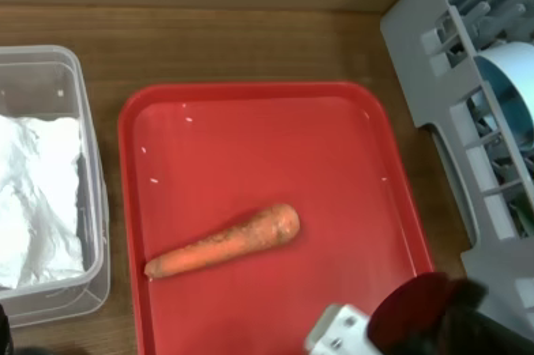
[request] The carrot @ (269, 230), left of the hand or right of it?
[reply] Confirmed: right.
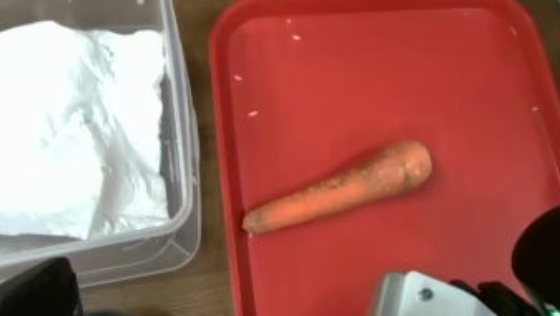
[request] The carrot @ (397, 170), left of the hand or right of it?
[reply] Confirmed: right.
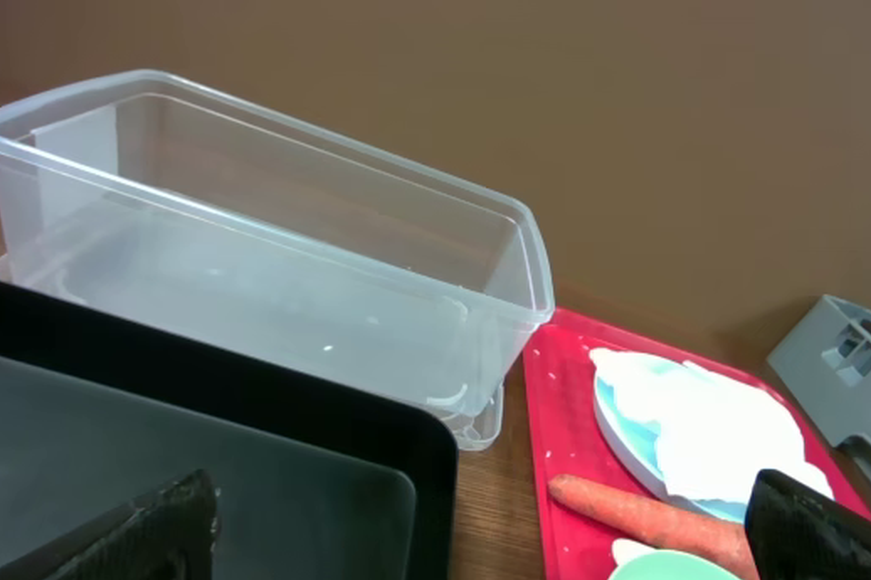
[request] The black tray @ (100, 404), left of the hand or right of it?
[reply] Confirmed: left.
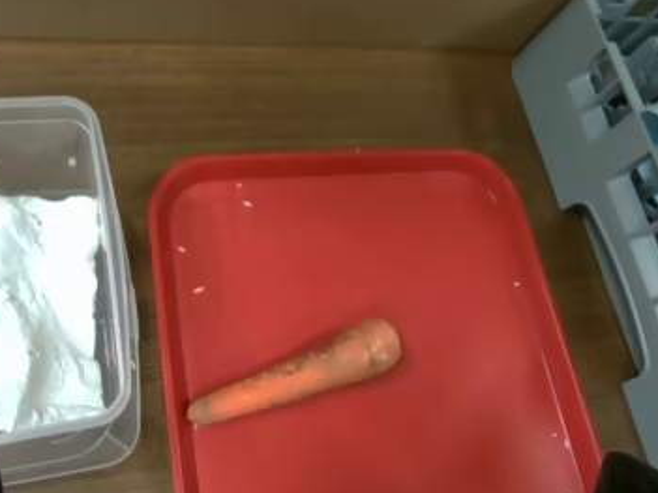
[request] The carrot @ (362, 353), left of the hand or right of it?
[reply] Confirmed: right.
